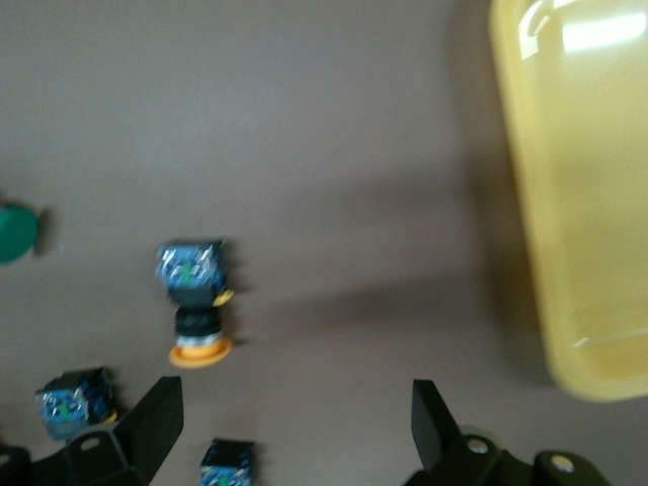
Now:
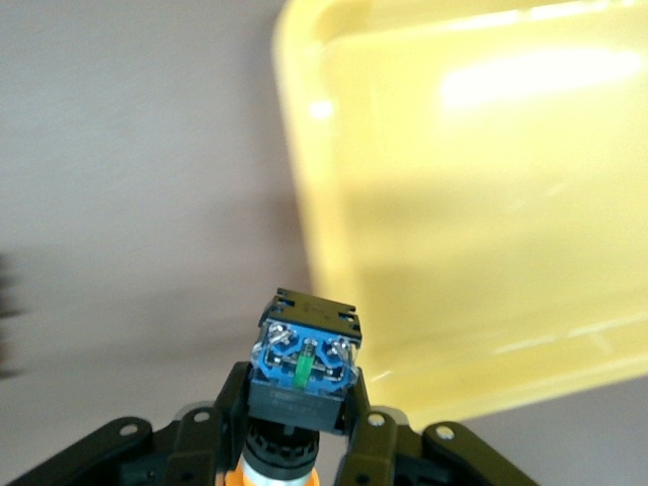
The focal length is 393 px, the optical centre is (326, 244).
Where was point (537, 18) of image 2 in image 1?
out of view
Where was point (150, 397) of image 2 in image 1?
[355, 363]
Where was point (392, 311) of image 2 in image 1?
[592, 275]
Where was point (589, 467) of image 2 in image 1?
out of view
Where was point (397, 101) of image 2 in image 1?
[599, 55]
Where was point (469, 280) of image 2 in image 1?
out of view
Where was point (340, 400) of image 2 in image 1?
moved
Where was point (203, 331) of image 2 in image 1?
[403, 301]
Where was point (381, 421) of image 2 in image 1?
on the gripper
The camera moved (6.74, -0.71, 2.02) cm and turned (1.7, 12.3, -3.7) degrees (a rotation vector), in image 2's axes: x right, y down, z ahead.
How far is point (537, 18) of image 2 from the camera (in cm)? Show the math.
Match in image 1: out of view, so can't triangulate
Estimated depth ~ 22.9 cm
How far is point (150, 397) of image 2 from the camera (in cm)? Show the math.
Match in image 1: (355, 363)
Lens distortion: small
With the camera's turn undone = (355, 363) rotated by (-1.7, -12.3, 3.7) degrees = (262, 376)
Shift in x = 262 - 150 = 112 px
Pixels from centre = 262 - 326 = -64 px
Depth = (focal length * move right - pixels from centre * move ahead) / shift = (393 * 6.74 - (-64) * 2.02) / 112 = (2648.82 - (-129.28)) / 112 = 2778.1 / 112 = 24.8 cm
